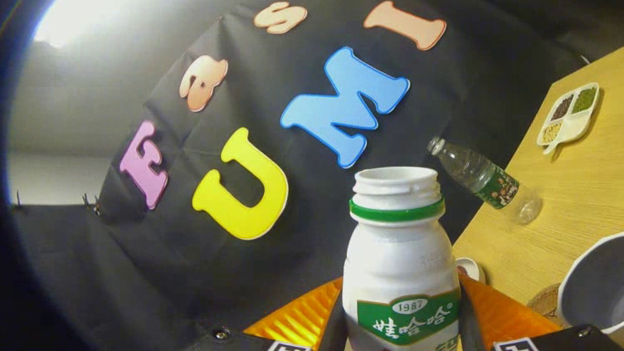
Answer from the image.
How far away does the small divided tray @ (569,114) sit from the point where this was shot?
It's roughly 11.4 in from the lens.
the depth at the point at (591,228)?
Somewhere near 6.2 in.
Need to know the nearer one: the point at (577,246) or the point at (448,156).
The nearer one is the point at (577,246).
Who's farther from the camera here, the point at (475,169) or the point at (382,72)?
I think the point at (382,72).
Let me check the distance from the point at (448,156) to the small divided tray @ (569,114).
My estimate is 10.5 in.
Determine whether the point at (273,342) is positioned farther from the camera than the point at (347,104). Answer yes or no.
no
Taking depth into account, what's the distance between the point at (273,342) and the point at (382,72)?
Estimated: 31.7 in.
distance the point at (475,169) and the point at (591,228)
6.4 in
